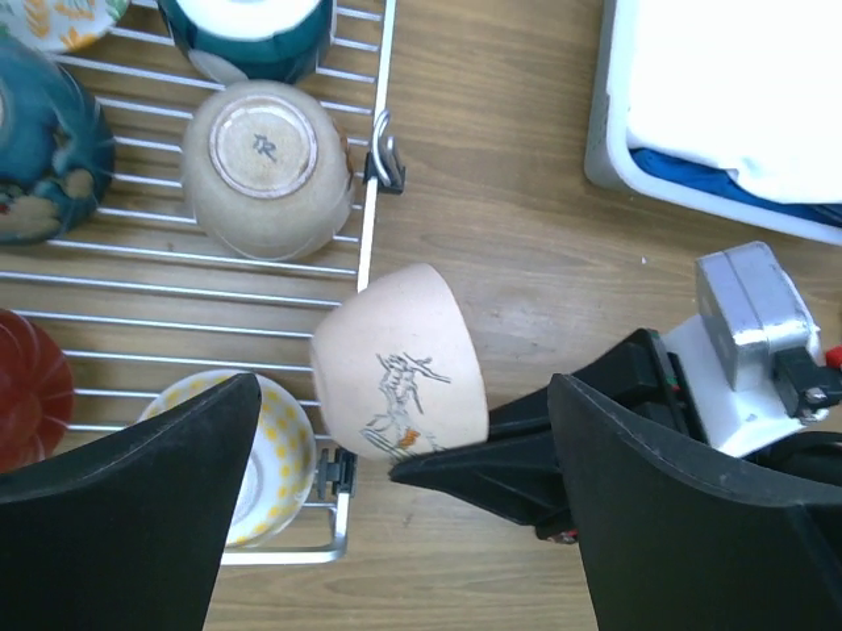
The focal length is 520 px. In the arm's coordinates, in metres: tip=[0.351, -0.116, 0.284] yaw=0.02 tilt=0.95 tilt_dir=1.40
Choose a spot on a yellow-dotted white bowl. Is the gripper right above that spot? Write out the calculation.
Yellow-dotted white bowl: at (276, 487)
Where the gripper would land: (363, 373)
Error right in the picture ~ -0.039 m
Error up in the picture ~ -0.072 m
Picture right, in the arm's axes = (cos(yaw), sin(yaw)) = (cos(0.02), sin(0.02)) = (1.000, 0.020)
Picture up, in the arm's axes = (-sin(yaw), cos(yaw)) = (-0.020, 1.000)
Move = error right * picture right + error up * picture up = -0.039 * (1.000, 0.020) + (-0.072) * (-0.020, 1.000) = (-0.038, -0.073) m
Goal = tip + move = (0.351, -0.116) + (-0.038, -0.073) = (0.313, -0.189) m
Length of the move = sqrt((-0.038)**2 + (-0.073)**2) = 0.082 m
Lined up (within 0.02 m)? 0.082 >= 0.02, so no
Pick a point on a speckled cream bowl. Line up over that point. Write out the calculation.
Speckled cream bowl: at (267, 170)
Where the gripper would land: (363, 373)
Error right in the picture ~ -0.046 m
Error up in the picture ~ 0.114 m
Picture right, in the arm's axes = (cos(yaw), sin(yaw)) = (cos(0.02), sin(0.02)) = (1.000, 0.020)
Picture up, in the arm's axes = (-sin(yaw), cos(yaw)) = (-0.020, 1.000)
Move = error right * picture right + error up * picture up = -0.046 * (1.000, 0.020) + 0.114 * (-0.020, 1.000) = (-0.048, 0.113) m
Goal = tip + move = (0.351, -0.116) + (-0.048, 0.113) = (0.303, -0.003) m
Length of the move = sqrt((-0.048)**2 + 0.113**2) = 0.123 m
Already lined up (within 0.02 m)? 0.123 >= 0.02, so no
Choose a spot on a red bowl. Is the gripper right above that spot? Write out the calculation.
Red bowl: at (36, 380)
Where the gripper would land: (363, 373)
Error right in the picture ~ -0.178 m
Error up in the picture ~ -0.006 m
Picture right, in the arm's axes = (cos(yaw), sin(yaw)) = (cos(0.02), sin(0.02)) = (1.000, 0.020)
Picture up, in the arm's axes = (-sin(yaw), cos(yaw)) = (-0.020, 1.000)
Move = error right * picture right + error up * picture up = -0.178 * (1.000, 0.020) + (-0.006) * (-0.020, 1.000) = (-0.178, -0.010) m
Goal = tip + move = (0.351, -0.116) + (-0.178, -0.010) = (0.173, -0.126) m
Length of the move = sqrt((-0.178)**2 + (-0.010)**2) = 0.178 m
Lined up (within 0.02 m)? 0.178 >= 0.02, so no
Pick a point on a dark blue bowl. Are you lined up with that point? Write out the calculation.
Dark blue bowl: at (284, 55)
Where the gripper would land: (363, 373)
Error right in the picture ~ -0.037 m
Error up in the picture ~ 0.196 m
Picture right, in the arm's axes = (cos(yaw), sin(yaw)) = (cos(0.02), sin(0.02)) = (1.000, 0.020)
Picture up, in the arm's axes = (-sin(yaw), cos(yaw)) = (-0.020, 1.000)
Move = error right * picture right + error up * picture up = -0.037 * (1.000, 0.020) + 0.196 * (-0.020, 1.000) = (-0.041, 0.195) m
Goal = tip + move = (0.351, -0.116) + (-0.041, 0.195) = (0.310, 0.079) m
Length of the move = sqrt((-0.041)**2 + 0.195**2) = 0.199 m
Lined up (within 0.02 m)? 0.199 >= 0.02, so no
